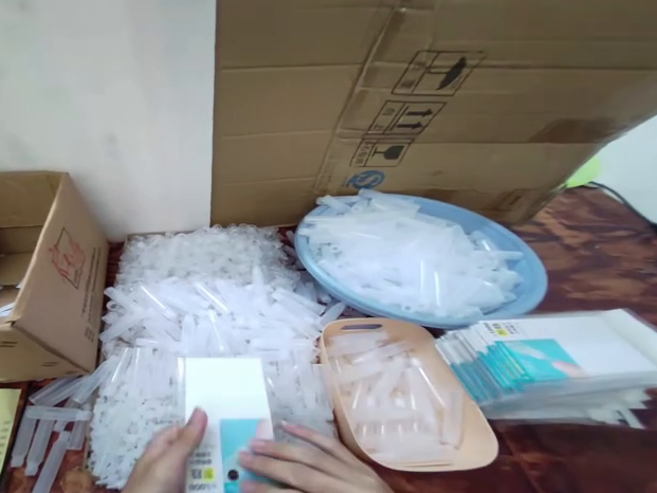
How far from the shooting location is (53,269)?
277mm

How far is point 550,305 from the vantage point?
0.71 m

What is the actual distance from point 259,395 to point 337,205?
16.33 inches

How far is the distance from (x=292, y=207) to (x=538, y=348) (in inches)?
16.91

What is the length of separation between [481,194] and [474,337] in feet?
1.35

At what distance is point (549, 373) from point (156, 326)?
442 millimetres

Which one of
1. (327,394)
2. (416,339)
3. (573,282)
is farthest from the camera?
(573,282)

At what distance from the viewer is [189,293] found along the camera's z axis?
0.44 metres

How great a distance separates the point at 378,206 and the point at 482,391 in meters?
0.37

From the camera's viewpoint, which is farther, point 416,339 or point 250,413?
point 416,339

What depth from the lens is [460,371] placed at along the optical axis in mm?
449

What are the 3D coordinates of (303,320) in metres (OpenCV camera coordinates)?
(-0.033, 0.135, 0.464)

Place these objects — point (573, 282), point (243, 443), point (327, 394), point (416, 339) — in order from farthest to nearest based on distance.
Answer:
1. point (573, 282)
2. point (416, 339)
3. point (327, 394)
4. point (243, 443)

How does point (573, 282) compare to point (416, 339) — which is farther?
point (573, 282)

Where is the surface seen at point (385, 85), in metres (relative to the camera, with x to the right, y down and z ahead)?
(0.063, -0.271, 0.487)

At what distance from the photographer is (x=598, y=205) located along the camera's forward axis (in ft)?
3.31

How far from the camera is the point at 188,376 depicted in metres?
0.30

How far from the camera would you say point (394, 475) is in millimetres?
401

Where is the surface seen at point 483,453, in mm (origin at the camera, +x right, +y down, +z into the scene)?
(153, 287, 403)

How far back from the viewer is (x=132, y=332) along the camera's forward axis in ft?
1.31

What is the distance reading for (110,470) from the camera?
273 millimetres

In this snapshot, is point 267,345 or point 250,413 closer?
point 250,413

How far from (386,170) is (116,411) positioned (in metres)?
0.63
